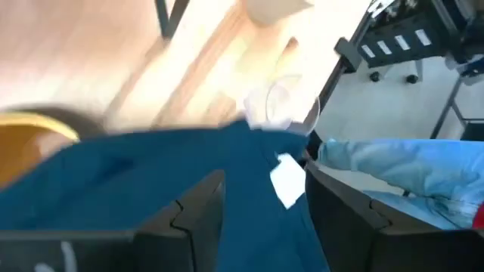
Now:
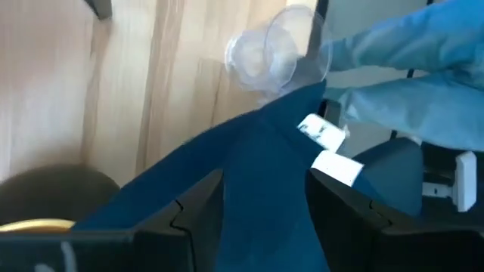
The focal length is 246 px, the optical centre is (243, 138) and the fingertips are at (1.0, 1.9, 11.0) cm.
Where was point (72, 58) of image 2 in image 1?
[129, 54]
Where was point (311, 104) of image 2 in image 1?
[289, 148]
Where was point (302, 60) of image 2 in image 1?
[296, 124]
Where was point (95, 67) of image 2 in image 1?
[141, 67]
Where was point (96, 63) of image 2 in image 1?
[143, 64]
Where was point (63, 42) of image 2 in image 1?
[130, 41]
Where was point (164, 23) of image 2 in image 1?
[204, 57]
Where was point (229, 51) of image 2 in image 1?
[242, 97]
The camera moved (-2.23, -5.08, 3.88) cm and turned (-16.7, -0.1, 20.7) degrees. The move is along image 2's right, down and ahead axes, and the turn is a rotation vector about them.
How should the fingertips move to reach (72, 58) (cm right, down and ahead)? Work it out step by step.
In image 1: (129, 54)
Lens distortion: small
Without the rotation = (129, 54) rotated by (16.7, 0.1, -20.7) degrees = (76, 20)
Disparity in y = 20 - 58 = -38 px
Pixels from centre = 20 - 138 = -118 px
Depth = (focal length × move down - pixels from centre × move ahead) / disparity = (246 × (-5.08) - (-118) × 3.88) / (-38) = (-1249.68 - (-457.84)) / (-38) = -791.84 / (-38) = 20.8 cm
Right of the camera ≈ -14.7 cm
Down from the camera ≈ -6.9 cm
Offset = (right, down, depth) - fingertips = (-14.7, -6.9, 20.8) - (1.0, 1.9, 11.0) = (-15.7, -8.8, 9.8) cm
Would the fingertips close on that exact spot? no
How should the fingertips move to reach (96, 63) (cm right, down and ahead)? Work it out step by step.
In image 1: (143, 64)
Lens distortion: small
Without the rotation = (143, 64) rotated by (16.7, 0.1, -20.7) degrees = (96, 26)
Disparity in y = 26 - 63 = -37 px
Pixels from centre = 26 - 138 = -112 px
Depth = (focal length × move down - pixels from centre × move ahead) / disparity = (246 × (-5.08) - (-112) × 3.88) / (-37) = (-1249.68 - (-434.56)) / (-37) = -815.12 / (-37) = 22.0 cm
Right of the camera ≈ -13.4 cm
Down from the camera ≈ -6.8 cm
Offset = (right, down, depth) - fingertips = (-13.4, -6.8, 22.0) - (1.0, 1.9, 11.0) = (-14.4, -8.7, 11.0) cm
Would the fingertips close on that exact spot? no
